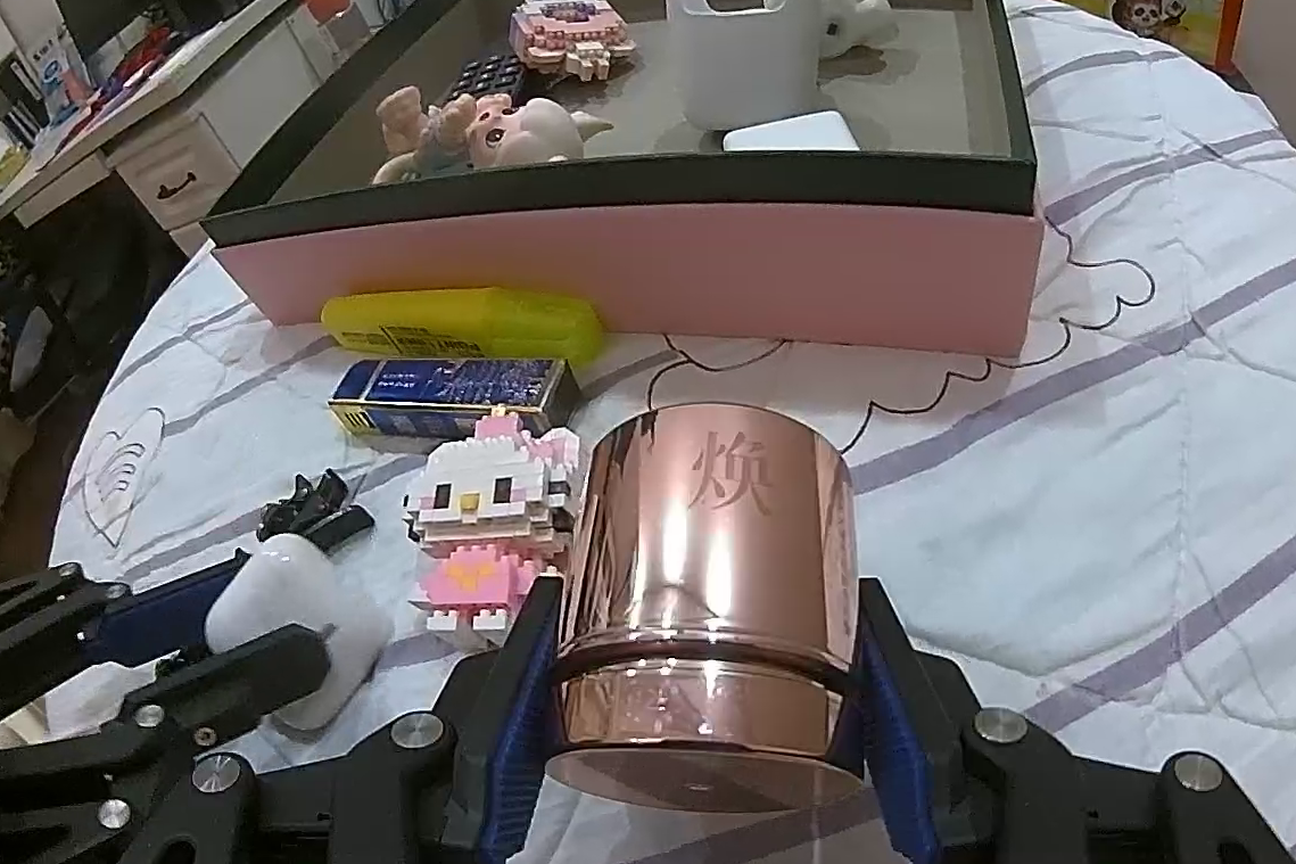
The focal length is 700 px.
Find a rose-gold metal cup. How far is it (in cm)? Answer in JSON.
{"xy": [706, 630], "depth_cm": 8.4}
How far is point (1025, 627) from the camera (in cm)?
13.0
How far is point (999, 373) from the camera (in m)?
0.167
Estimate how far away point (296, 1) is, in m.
0.889
